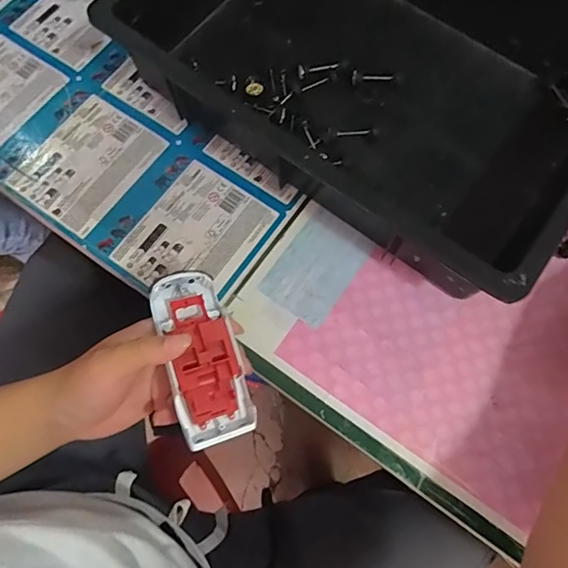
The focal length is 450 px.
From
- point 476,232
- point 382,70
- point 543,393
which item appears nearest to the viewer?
point 543,393

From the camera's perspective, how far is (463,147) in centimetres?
46.1

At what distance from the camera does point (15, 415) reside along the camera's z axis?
1.045 ft

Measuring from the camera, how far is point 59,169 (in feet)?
1.499

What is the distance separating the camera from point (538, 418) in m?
0.385

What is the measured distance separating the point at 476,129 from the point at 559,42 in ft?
0.391

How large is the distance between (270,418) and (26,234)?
0.656m

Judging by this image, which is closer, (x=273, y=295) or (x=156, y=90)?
(x=273, y=295)

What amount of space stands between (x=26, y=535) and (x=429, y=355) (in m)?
0.343

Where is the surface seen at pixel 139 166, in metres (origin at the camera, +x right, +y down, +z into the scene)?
(-0.148, -0.121, 0.463)

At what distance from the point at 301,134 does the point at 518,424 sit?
13.15 inches

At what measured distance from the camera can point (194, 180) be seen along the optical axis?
1.509 feet

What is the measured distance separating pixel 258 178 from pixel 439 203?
0.601 feet

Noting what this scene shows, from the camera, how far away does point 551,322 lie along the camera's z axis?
41.5 centimetres

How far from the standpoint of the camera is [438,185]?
1.483ft

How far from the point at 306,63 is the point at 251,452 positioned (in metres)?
0.862

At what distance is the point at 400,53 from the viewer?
0.490 metres

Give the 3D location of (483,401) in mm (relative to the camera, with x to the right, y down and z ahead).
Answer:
(175, 103, 395)

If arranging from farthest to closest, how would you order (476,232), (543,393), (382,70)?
1. (382,70)
2. (476,232)
3. (543,393)

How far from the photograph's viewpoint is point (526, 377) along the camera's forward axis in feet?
1.306

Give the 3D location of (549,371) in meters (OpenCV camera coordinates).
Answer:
(0.235, 0.077, 0.398)

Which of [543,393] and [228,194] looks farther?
[228,194]

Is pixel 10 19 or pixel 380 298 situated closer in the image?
pixel 380 298
